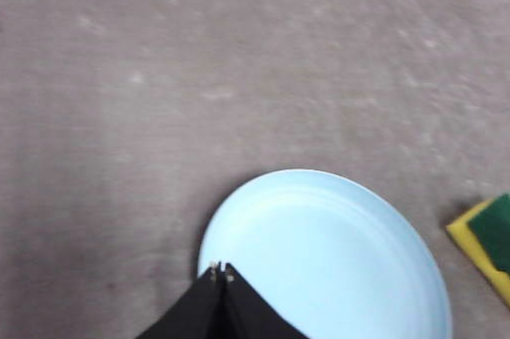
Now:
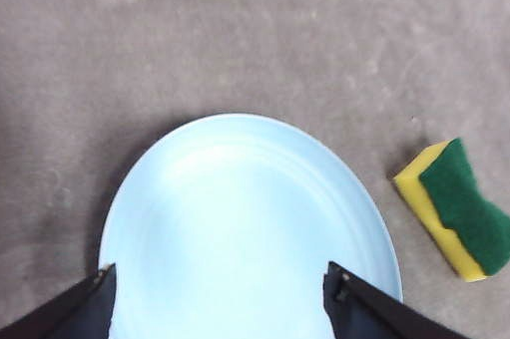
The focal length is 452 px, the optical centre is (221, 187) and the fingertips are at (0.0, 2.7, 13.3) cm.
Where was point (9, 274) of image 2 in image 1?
[140, 272]
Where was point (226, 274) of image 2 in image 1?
[293, 289]
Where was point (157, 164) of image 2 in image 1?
[240, 203]
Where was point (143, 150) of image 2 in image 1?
[229, 193]
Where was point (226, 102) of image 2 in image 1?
[296, 164]
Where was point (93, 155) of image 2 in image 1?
[197, 198]
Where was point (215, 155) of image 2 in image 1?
[285, 200]
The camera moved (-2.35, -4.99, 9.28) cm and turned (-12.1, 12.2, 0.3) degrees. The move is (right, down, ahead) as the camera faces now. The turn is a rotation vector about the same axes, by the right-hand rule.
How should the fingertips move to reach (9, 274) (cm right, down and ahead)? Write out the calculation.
Same point in image 1: (140, 272)
Lens distortion: small
With the camera's turn undone = (140, 272) rotated by (12.1, -12.2, -0.3) degrees = (37, 178)
Shift in y = 178 - 274 = -96 px
Pixels from centre = 178 - 187 = -9 px
Depth = (focal length × move down - pixels from centre × move ahead) / shift = (452 × (-4.99) - (-9) × 9.28) / (-96) = (-2255.48 - (-83.52)) / (-96) = -2171.96 / (-96) = 22.6 cm
Right of the camera = (x - centre x) × depth / focal length = (9 - 221) × 22.6 / 452 = -10.6 cm
Down from the camera = (y - centre y) × depth / focal length = (274 - 187) × 22.6 / 452 = 4.4 cm
From the fingertips = (right, down, depth) - fingertips = (-10.6, 4.4, 22.6) - (0.0, 2.7, 13.3) = (-10.6, 1.7, 9.3) cm
Between the fingers? no
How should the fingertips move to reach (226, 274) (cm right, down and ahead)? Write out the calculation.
Same point in image 1: (293, 289)
Lens distortion: small
With the camera's turn undone = (293, 289) rotated by (12.1, -12.2, -0.3) degrees = (195, 191)
Shift in y = 191 - 274 = -83 px
Pixels from centre = 191 - 187 = 4 px
Depth = (focal length × move down - pixels from centre × move ahead) / shift = (452 × (-4.99) - 4 × 9.28) / (-83) = (-2255.48 - 37.12) / (-83) = -2292.6 / (-83) = 27.6 cm
Right of the camera = (x - centre x) × depth / focal length = (226 - 221) × 27.6 / 452 = 0.3 cm
Down from the camera = (y - centre y) × depth / focal length = (274 - 187) × 27.6 / 452 = 5.3 cm
From the fingertips = (right, down, depth) - fingertips = (0.3, 5.3, 27.6) - (0.0, 2.7, 13.3) = (0.3, 2.6, 14.3) cm
Between the fingers? no
